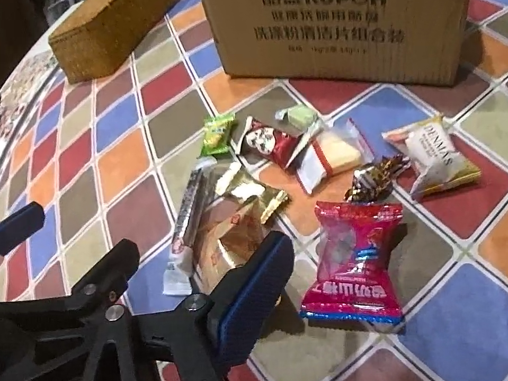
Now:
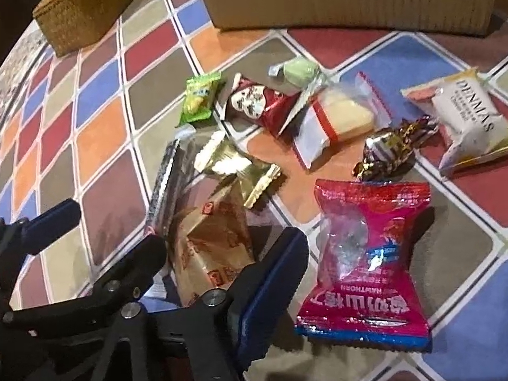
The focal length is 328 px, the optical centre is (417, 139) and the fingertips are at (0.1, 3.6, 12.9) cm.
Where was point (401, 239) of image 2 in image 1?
[380, 244]
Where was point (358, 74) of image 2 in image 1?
[348, 121]
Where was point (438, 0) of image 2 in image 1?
[412, 59]
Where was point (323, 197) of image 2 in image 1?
[322, 215]
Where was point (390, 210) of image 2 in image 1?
[372, 223]
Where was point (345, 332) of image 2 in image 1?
[338, 314]
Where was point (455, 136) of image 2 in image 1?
[422, 169]
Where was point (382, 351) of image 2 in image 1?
[366, 332]
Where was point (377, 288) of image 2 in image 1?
[362, 278]
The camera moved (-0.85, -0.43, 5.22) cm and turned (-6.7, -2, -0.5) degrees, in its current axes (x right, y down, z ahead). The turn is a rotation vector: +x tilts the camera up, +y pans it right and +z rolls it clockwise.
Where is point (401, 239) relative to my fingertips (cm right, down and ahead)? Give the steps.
Match in image 1: (380, 244)
Lens distortion: small
Corrected for the turn = (380, 244) rotated by (6.7, 2, 0.5) degrees = (392, 203)
Disparity in y = 203 − 239 = -36 px
Pixels from centre = 203 − 139 = 64 px
Depth = (focal length × move down − pixels from centre × move ahead) ÷ disparity = (328 × (-0.43) − 64 × 5.22) ÷ (-36) = (-141.04 − 334.08) ÷ (-36) = -475.12 ÷ (-36) = 13.2 cm
Right of the camera ≈ -0.6 cm
Down from the camera ≈ 4.2 cm
Offset = (right, down, depth) − fingertips = (-0.6, 4.2, 13.2) − (0.1, 3.6, 12.9) = (-0.7, 0.6, 0.3) cm
If I closed now, would that point be between the fingertips? yes
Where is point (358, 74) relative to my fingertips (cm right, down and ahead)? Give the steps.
Match in image 1: (348, 121)
Lens distortion: small
Corrected for the turn = (348, 121) rotated by (6.7, 2, 0.5) degrees = (359, 82)
Disparity in y = 82 − 74 = 8 px, too small to triangulate
Depth ≈ 20.4 cm
Right of the camera = (x − centre x) × depth ÷ focal length = (358 − 417) × 20.4 ÷ 328 = -3.7 cm
Down from the camera = (y − centre y) × depth ÷ focal length = (74 − 139) × 20.4 ÷ 328 = -4.0 cm
Offset = (right, down, depth) − fingertips = (-3.7, -4.0, 20.4) − (0.1, 3.6, 12.9) = (-3.8, -7.6, 7.5) cm
If I closed now, would that point be between the fingertips? no
